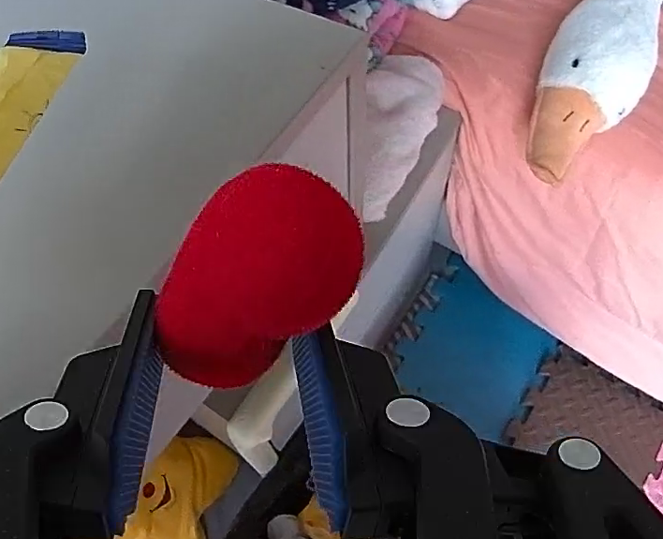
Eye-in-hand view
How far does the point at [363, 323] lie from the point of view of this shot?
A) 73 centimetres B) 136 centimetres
A)
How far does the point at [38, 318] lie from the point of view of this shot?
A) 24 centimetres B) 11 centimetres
A)
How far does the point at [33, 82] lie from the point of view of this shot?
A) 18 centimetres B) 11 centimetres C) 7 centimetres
A)
